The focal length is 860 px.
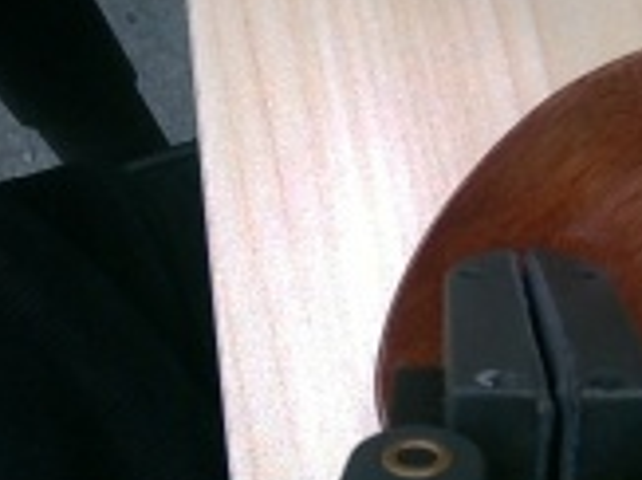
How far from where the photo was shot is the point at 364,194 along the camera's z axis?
0.135 meters

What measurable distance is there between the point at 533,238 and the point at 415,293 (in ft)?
0.051

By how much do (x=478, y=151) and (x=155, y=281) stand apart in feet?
0.453

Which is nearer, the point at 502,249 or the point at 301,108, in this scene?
the point at 502,249

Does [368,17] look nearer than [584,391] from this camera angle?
No

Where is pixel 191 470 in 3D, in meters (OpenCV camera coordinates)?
(-0.030, 0.055, 0.210)

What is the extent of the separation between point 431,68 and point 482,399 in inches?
3.25

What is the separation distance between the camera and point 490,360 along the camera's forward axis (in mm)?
73

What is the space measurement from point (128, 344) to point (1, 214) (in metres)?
0.056

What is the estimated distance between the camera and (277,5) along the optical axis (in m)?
0.157

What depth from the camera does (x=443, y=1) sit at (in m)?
0.145

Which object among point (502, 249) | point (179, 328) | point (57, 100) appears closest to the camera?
point (502, 249)

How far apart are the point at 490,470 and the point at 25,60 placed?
1.214ft

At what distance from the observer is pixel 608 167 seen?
88 mm

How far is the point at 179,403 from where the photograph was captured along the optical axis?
218 mm

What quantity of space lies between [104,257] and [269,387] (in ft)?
0.447

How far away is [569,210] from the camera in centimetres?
9.0

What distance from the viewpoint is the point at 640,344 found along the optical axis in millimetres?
73

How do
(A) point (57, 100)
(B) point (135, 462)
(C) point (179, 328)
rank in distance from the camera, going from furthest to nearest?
(A) point (57, 100) → (C) point (179, 328) → (B) point (135, 462)

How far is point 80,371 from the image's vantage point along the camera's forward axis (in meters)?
0.221

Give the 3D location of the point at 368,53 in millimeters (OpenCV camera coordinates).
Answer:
(8, -32, 146)

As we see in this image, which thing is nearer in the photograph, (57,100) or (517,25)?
(517,25)

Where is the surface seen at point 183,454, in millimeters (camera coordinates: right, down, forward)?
(-32, 52, 212)
